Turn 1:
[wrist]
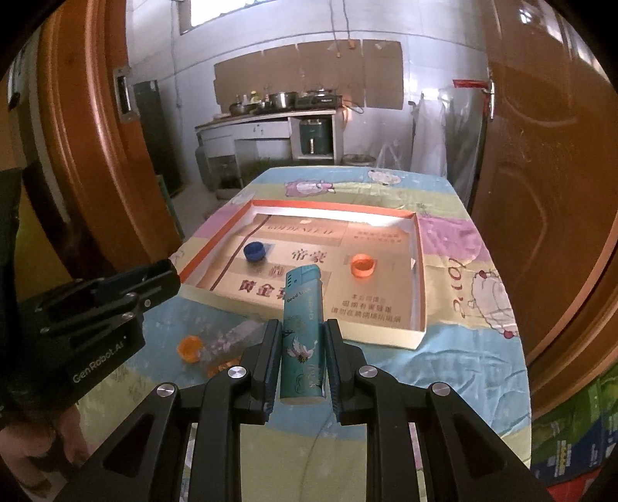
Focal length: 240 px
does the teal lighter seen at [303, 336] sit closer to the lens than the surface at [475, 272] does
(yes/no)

yes

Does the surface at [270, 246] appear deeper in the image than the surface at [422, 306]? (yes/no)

yes

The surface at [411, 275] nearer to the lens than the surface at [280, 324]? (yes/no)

no

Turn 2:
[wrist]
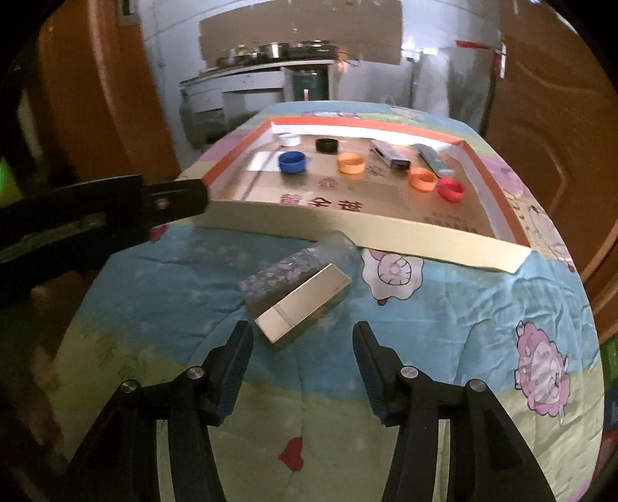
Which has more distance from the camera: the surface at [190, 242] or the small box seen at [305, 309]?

the surface at [190, 242]

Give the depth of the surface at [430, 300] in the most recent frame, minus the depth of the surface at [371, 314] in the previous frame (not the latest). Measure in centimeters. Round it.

-11 cm

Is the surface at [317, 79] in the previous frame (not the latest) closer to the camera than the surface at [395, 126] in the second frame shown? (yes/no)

no

